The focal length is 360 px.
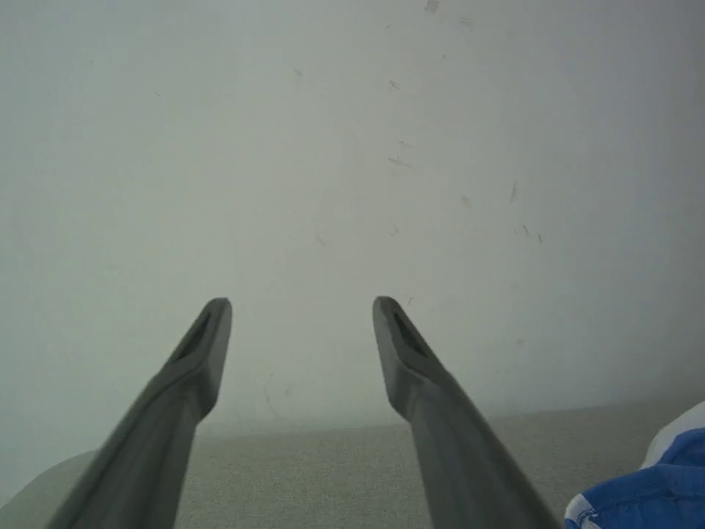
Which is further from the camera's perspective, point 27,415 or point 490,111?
point 27,415

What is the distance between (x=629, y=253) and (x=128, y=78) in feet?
2.373

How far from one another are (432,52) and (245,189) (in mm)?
294

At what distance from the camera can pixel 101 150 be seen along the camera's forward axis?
45.6cm

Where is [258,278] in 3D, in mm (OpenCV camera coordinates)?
(-137, 20, 517)

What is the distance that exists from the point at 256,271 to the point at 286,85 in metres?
0.255

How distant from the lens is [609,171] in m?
0.495

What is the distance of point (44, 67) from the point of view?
42.1 centimetres

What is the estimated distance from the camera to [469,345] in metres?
0.560

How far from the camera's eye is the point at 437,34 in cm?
43.7

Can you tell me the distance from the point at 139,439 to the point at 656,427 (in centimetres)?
49.0

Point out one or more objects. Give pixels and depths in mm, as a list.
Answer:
- garment (684,485): 229 mm

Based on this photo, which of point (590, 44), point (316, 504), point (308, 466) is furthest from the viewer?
point (590, 44)

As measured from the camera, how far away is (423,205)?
49.7 centimetres

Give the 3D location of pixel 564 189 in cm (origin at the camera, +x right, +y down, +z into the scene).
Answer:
(28.0, -9.9, 49.9)

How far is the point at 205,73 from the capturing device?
43.6 centimetres

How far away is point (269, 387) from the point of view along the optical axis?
0.570 m

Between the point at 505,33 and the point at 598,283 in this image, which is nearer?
the point at 505,33
